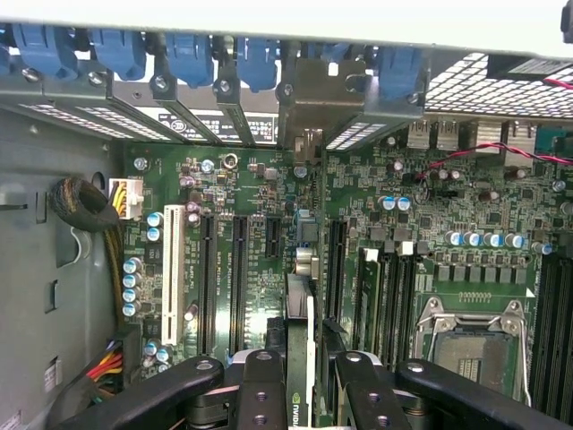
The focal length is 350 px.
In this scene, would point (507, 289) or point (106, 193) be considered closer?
point (106, 193)

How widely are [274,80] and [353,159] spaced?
0.414 ft

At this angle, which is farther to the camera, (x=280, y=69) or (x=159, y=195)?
(x=159, y=195)

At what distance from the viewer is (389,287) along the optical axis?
0.229 metres

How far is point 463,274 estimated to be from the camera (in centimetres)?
22.9

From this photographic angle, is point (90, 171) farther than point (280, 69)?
Yes

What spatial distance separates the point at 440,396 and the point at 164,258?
17.0 centimetres

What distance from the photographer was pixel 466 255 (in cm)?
23.0

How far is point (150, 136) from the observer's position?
0.648ft

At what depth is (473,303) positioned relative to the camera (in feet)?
0.763

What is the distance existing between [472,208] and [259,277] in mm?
146

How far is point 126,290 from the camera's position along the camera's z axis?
0.218 meters

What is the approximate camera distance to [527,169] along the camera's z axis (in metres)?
0.228

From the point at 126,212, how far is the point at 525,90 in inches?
7.94

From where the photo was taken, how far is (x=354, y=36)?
0.073 metres

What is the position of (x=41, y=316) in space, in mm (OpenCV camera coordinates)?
(-111, 44, 159)

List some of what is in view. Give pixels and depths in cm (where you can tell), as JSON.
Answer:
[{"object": "gpu", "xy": [302, 299]}, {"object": "metal bracket openings", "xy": [309, 99], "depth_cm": 11.4}, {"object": "processor socket", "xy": [474, 345], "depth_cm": 23.4}]

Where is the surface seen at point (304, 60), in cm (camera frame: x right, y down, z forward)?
(0.6, -5.0, 11.0)
